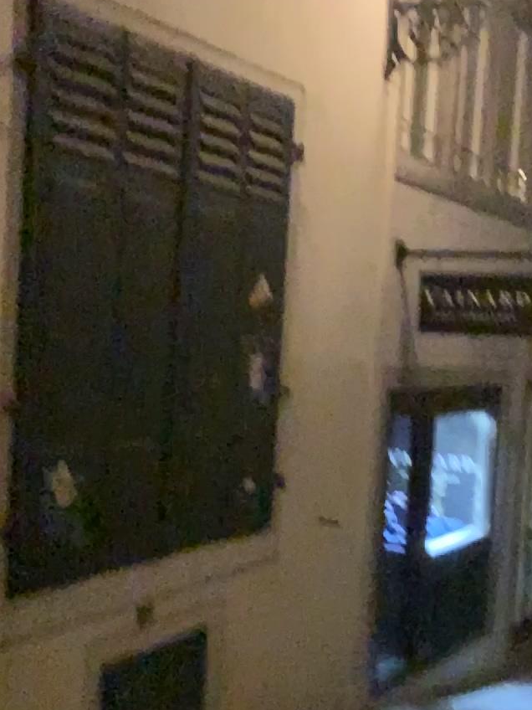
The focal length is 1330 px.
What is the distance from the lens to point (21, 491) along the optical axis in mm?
4605

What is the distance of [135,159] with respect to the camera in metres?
4.96

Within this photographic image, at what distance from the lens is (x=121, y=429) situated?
4.96 meters

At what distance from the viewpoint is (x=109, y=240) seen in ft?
16.0

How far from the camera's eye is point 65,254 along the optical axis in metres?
4.75
